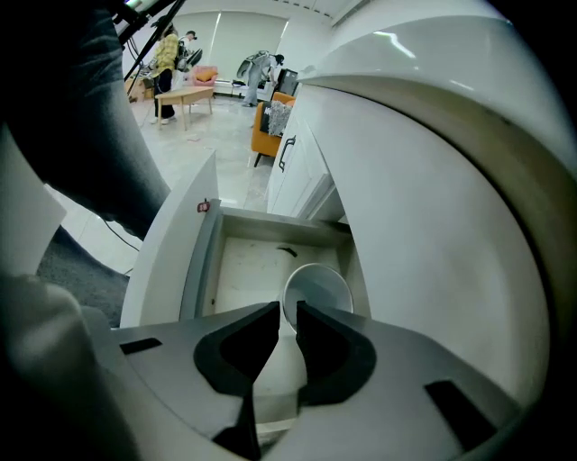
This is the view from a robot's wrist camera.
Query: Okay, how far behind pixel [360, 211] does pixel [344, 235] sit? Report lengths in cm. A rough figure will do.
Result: 13 centimeters
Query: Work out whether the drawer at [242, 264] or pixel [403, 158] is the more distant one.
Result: The drawer at [242, 264]
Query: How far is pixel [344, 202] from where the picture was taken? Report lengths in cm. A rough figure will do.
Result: 12 centimeters
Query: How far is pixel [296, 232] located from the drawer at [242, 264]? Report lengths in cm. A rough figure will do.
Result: 10 centimeters
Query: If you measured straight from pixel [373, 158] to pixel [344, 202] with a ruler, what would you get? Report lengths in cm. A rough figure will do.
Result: 5 centimeters
